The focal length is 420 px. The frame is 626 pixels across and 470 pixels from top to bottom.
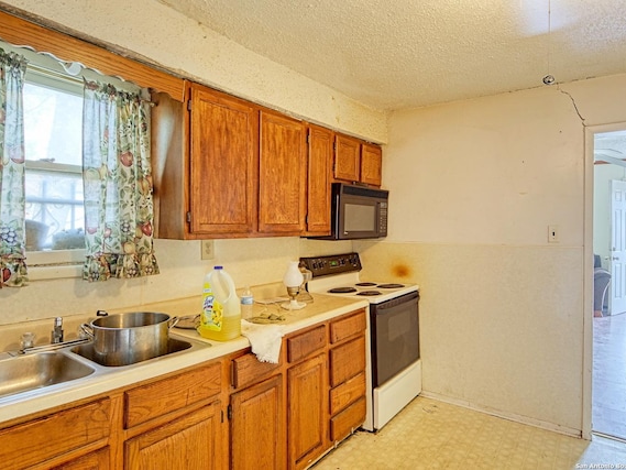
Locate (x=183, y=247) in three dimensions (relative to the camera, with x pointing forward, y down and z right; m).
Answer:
(2.23, 0.06, -0.69)

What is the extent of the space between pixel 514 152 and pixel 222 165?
1.94 metres

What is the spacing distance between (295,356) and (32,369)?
1065 mm

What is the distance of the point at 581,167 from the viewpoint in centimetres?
254

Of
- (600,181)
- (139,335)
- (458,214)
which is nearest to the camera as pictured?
(139,335)

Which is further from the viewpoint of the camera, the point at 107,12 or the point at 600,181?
the point at 600,181

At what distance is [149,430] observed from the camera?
4.69 ft

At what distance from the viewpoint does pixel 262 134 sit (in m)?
2.28

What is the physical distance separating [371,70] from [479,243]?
4.57 feet

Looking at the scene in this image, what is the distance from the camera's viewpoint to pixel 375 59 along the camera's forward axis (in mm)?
2281

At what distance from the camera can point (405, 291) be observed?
2961mm

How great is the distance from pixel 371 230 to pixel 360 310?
77 centimetres

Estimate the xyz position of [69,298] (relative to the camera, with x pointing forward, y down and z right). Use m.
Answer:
(1.79, 0.27, -1.02)

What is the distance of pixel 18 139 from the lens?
5.13ft

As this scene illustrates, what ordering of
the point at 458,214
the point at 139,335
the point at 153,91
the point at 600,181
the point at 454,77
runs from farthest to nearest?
the point at 600,181
the point at 458,214
the point at 454,77
the point at 153,91
the point at 139,335

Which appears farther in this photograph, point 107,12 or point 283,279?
point 283,279

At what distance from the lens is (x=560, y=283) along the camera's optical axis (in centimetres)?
261

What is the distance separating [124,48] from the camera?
164 centimetres

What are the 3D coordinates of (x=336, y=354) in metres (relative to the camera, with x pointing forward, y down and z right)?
(2.34, 0.67, 0.13)

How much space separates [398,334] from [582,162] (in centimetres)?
159

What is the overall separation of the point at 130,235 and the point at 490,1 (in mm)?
1819

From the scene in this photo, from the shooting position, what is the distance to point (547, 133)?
8.69 feet

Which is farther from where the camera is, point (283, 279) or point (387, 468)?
point (283, 279)
